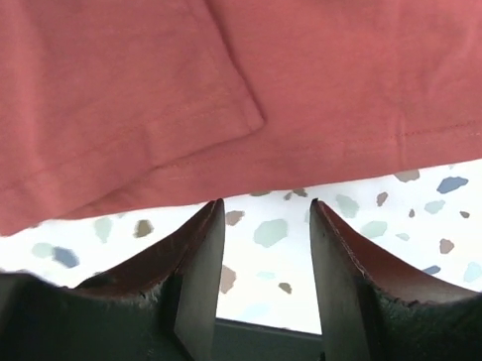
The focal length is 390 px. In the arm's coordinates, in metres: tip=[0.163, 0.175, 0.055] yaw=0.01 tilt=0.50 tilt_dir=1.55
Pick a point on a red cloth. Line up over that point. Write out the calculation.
Red cloth: at (121, 54)
Spot straight below the gripper: (265, 165)
Offset right in the picture ≈ -0.062 m
Offset up in the picture ≈ 0.054 m
Picture right, in the arm's axes = (cos(yaw), sin(yaw)) = (cos(0.01), sin(0.01)) = (1.000, 0.010)
Picture up, in the arm's axes = (-sin(yaw), cos(yaw)) = (-0.010, 1.000)
Move = offset right · picture right + offset up · picture up = -0.062 · (1.000, 0.010) + 0.054 · (-0.010, 1.000) = (-0.063, 0.053) m
Goal = tip + move = (0.163, 0.175) + (-0.063, 0.053) = (0.100, 0.228) m
Distance to move = √((-0.063)² + 0.053²) = 0.082 m
Lined up before the move (within 0.02 m)? 0.082 ≥ 0.02, so no
